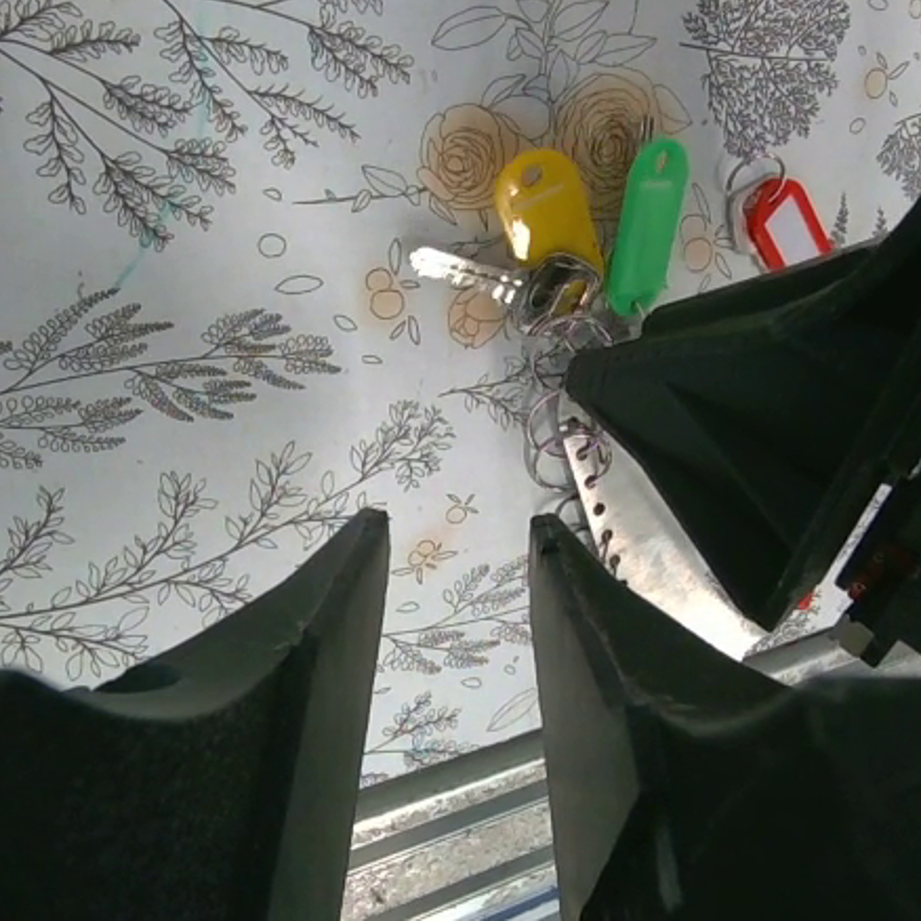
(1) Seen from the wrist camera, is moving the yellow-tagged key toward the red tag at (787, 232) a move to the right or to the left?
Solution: Right
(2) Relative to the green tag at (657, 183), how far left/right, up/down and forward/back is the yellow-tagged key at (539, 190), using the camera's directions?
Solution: Left: 3.3 cm / down: 0.6 cm / back: 1.6 cm
